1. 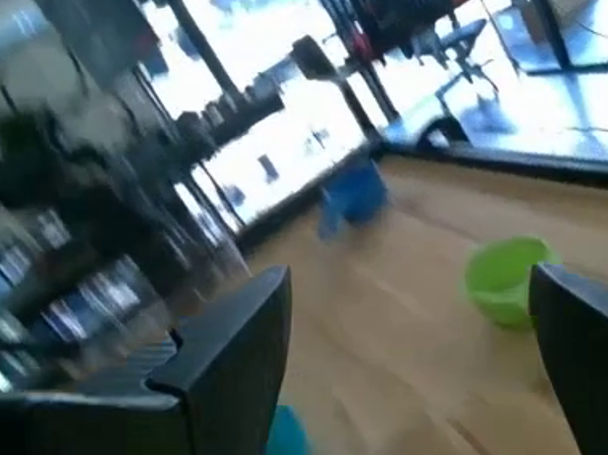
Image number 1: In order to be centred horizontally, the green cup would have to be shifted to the left.
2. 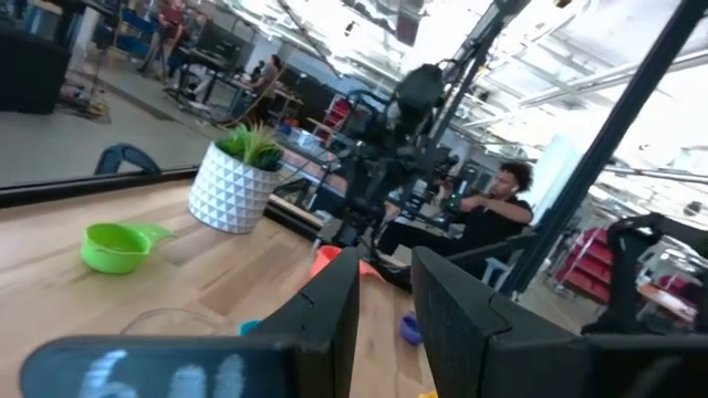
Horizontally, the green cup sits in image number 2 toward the left.
